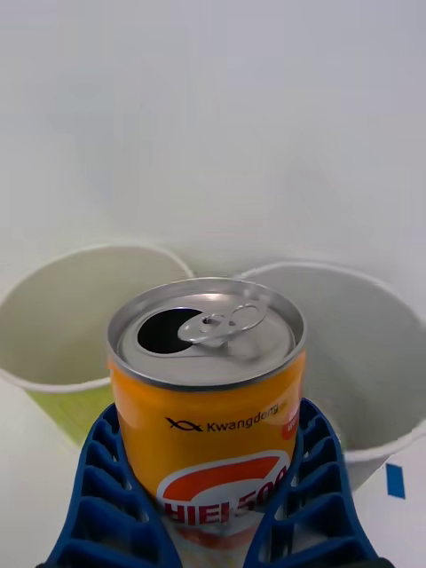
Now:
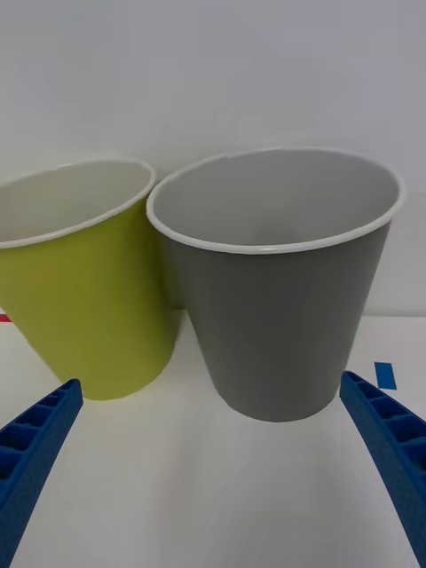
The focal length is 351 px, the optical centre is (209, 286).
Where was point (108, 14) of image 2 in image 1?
[161, 128]
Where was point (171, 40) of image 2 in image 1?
[223, 160]
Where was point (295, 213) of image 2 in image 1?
[323, 324]
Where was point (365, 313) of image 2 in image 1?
hidden
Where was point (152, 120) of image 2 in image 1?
[193, 224]
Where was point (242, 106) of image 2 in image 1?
[286, 226]
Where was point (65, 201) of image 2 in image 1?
[96, 281]
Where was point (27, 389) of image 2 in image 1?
[46, 454]
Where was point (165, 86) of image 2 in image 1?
[211, 198]
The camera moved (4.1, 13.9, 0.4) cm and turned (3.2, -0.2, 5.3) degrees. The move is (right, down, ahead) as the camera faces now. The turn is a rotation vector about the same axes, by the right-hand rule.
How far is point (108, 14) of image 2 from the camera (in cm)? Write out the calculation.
Match in image 1: (161, 128)
Lens distortion: too large to triangulate
Estimated depth ≈ 33.8 cm
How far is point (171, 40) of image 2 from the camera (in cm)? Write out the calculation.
Match in image 1: (223, 160)
Lens distortion: too large to triangulate
Estimated depth ≈ 34.0 cm
